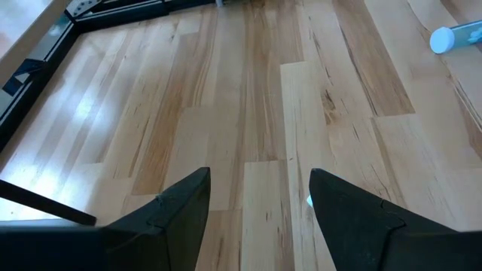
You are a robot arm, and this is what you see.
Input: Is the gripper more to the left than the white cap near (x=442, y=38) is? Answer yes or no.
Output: yes
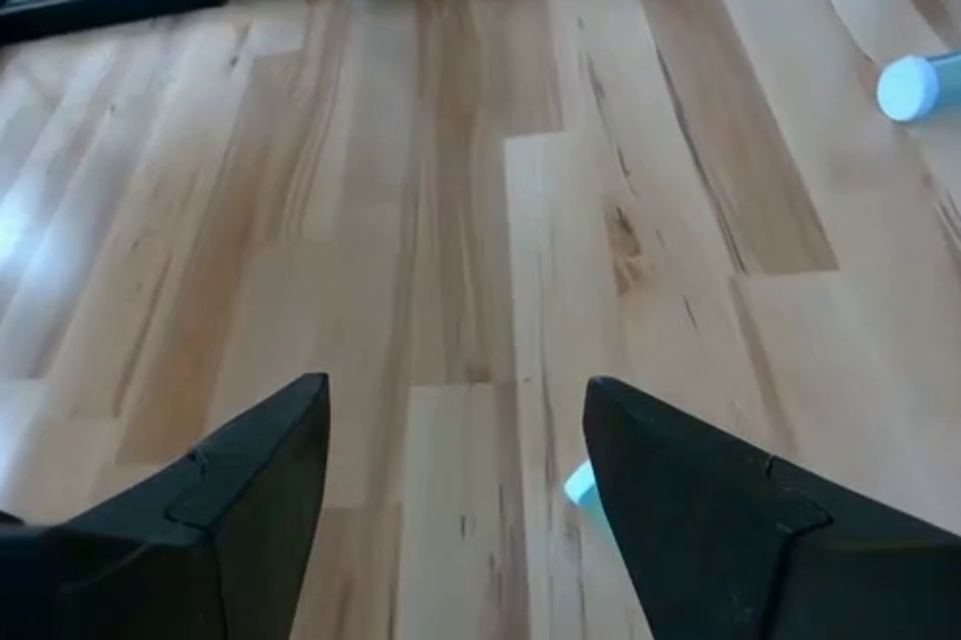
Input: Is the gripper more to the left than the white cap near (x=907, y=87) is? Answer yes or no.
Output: yes
